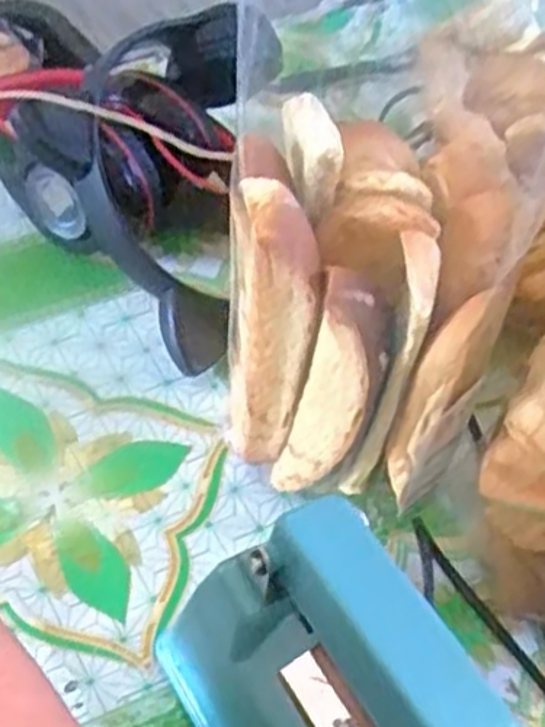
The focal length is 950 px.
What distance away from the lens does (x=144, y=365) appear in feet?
1.734

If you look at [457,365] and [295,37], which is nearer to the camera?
[457,365]

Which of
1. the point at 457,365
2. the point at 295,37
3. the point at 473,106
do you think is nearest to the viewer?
the point at 457,365

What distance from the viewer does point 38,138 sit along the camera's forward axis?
51.2 centimetres

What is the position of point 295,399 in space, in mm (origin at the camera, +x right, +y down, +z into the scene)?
(10, 17, 443)

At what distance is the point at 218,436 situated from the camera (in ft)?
1.649

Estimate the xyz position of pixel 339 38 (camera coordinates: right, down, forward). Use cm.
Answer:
(4.6, -23.4, 74.9)

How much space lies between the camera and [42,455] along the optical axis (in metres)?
0.474

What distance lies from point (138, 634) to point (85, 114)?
10.17 inches

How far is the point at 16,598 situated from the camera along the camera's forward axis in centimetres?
42.0

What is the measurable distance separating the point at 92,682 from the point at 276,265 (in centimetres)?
19.6

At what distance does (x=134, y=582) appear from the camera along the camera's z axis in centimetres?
43.6

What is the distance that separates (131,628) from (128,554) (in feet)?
0.134

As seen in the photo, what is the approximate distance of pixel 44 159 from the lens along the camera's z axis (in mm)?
522

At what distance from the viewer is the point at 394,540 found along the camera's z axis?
477 mm

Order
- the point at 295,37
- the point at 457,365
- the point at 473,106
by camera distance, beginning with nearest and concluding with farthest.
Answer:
the point at 457,365, the point at 473,106, the point at 295,37

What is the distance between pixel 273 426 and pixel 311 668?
143mm

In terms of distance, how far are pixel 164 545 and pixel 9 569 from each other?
3.00 inches

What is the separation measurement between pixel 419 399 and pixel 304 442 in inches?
2.35

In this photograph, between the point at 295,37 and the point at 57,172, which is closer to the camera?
the point at 57,172

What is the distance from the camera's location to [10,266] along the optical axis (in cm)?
55.9

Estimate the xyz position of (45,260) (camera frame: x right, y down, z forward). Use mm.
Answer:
(-133, -59, 559)
